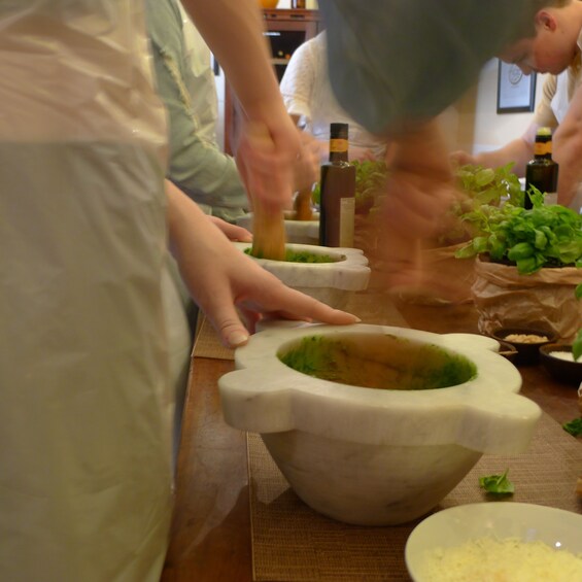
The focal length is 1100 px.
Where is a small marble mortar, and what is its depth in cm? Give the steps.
Position in the image: (321, 273)
Edge pixels: (233, 243), (368, 280)
Size in pixels = √((368 − 233)² + (280 − 243)²) = 140 px
Physical size ≈ 20.4 cm
Distance from the camera = focal length × physical size ÷ size in pixels = 1100 × 20.4 ÷ 140 = 160.3 cm
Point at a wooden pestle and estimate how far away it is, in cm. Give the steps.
Position in the image: (267, 217)
Edge pixels: (258, 124), (270, 258)
Size in pixels = √((270 − 258)² + (258 − 124)²) = 135 px
Physical size ≈ 19.3 cm
Distance from the camera = focal length × physical size ÷ size in pixels = 1100 × 19.3 ÷ 135 = 157.3 cm
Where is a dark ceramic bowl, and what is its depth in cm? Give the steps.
Position in the image: (524, 347)
Edge pixels: (491, 336), (554, 341)
Size in pixels = √((554 − 491)² + (341 − 336)²) = 63 px
Physical size ≈ 9.0 cm
Distance from the camera = focal length × physical size ÷ size in pixels = 1100 × 9.0 ÷ 63 = 157.1 cm
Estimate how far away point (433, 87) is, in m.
1.035
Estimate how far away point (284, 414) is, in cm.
109.1
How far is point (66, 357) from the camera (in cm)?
92.1
